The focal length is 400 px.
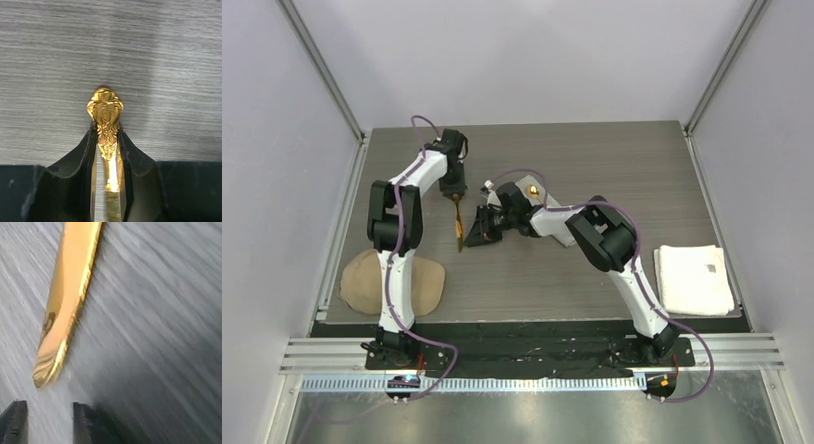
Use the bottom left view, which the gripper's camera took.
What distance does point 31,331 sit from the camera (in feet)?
0.572

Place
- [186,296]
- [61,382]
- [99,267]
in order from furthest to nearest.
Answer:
[61,382] > [99,267] > [186,296]

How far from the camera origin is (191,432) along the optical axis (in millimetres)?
109

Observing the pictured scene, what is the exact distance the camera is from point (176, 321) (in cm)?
10.7

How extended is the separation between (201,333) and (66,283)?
0.056 m

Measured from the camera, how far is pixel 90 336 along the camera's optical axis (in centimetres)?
13.9

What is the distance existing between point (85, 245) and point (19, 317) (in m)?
0.066

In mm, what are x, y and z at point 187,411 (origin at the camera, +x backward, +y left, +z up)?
(-109, -20, -21)

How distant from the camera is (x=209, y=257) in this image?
3.79 inches

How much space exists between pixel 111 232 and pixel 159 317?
0.031m

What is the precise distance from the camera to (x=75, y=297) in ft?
0.448

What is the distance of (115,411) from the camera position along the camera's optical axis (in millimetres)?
134

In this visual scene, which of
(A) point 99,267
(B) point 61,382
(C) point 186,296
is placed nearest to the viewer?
(C) point 186,296

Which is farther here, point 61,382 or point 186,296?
point 61,382

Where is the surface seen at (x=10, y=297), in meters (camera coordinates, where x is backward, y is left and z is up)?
(-0.186, 0.048, 0.017)

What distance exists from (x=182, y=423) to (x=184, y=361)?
0.018m

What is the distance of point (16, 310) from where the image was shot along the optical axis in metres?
0.183

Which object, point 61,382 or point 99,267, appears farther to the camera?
point 61,382

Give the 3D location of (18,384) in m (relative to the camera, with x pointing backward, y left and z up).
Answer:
(-0.196, 0.047, -0.026)

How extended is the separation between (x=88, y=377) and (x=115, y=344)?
2.2 cm

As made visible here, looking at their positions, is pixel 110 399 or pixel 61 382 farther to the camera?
pixel 61 382

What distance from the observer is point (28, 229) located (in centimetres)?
16.2

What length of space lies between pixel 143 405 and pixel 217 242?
2.07 inches
